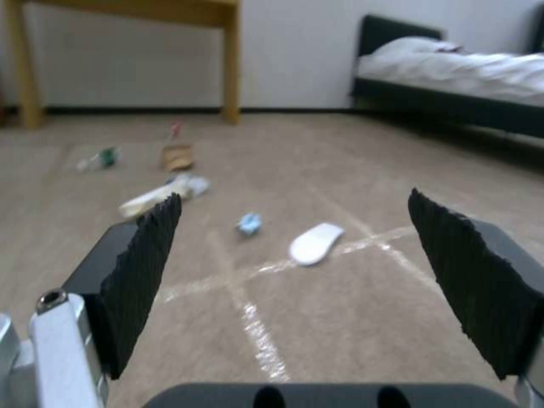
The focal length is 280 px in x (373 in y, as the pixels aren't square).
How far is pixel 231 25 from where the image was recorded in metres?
2.157

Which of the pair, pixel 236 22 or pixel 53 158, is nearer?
pixel 53 158

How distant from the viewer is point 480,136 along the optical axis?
8.986ft

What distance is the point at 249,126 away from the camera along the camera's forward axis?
7.541 feet

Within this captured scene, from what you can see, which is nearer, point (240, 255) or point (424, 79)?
point (240, 255)

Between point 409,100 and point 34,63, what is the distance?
2.978m

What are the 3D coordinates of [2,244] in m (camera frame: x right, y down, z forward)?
(-0.779, 0.088, 0.792)

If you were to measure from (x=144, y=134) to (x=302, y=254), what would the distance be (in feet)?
4.800

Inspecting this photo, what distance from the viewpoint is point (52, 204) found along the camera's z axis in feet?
3.287

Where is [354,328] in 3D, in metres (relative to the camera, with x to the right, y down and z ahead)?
(0.190, 0.218, 0.641)

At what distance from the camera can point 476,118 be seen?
2.100m

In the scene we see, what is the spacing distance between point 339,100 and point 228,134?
1656 millimetres

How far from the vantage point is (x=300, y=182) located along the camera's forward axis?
1372 millimetres

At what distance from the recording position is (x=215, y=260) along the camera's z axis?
812mm

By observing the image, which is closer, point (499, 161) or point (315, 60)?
point (499, 161)

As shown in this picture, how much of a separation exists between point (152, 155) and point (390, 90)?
2.315 meters

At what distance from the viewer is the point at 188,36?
237.6 cm

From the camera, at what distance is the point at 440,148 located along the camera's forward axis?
2.187 m

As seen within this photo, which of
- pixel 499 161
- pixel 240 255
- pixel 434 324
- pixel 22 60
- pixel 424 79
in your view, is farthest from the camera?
pixel 424 79

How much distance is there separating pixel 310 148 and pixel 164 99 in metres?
1.372

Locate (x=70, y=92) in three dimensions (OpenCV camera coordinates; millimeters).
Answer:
(-1564, -649, 2119)

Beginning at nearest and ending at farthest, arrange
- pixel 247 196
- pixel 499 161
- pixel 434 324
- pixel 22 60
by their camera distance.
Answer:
1. pixel 434 324
2. pixel 247 196
3. pixel 22 60
4. pixel 499 161

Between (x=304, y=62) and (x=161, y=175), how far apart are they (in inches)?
80.16
